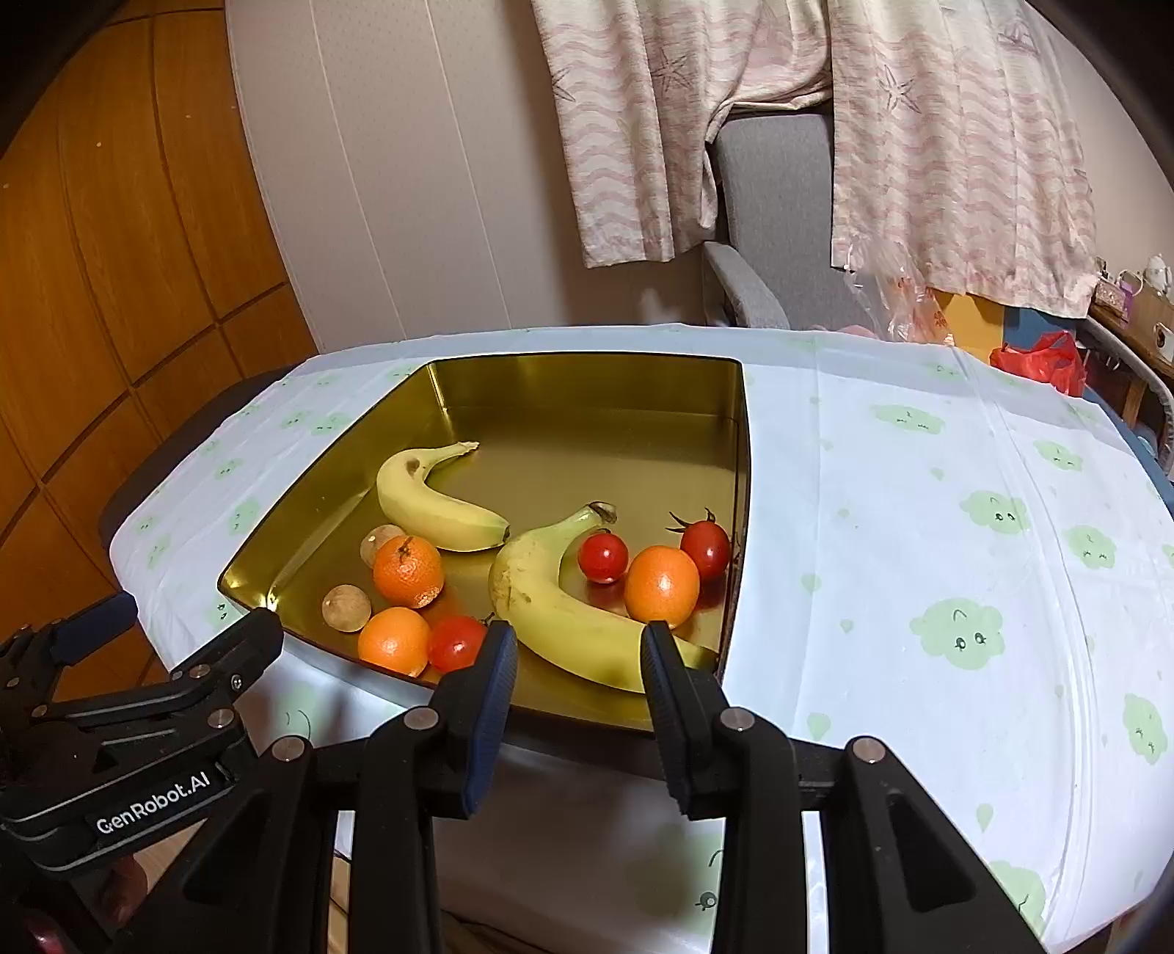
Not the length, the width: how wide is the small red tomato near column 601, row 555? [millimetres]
26 millimetres.
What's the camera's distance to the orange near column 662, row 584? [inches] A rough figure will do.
8 inches.
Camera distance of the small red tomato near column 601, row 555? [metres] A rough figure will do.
0.23 metres.
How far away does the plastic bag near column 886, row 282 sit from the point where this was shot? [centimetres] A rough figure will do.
56 centimetres.
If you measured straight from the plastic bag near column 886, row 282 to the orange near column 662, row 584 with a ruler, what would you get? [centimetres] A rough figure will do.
74 centimetres.
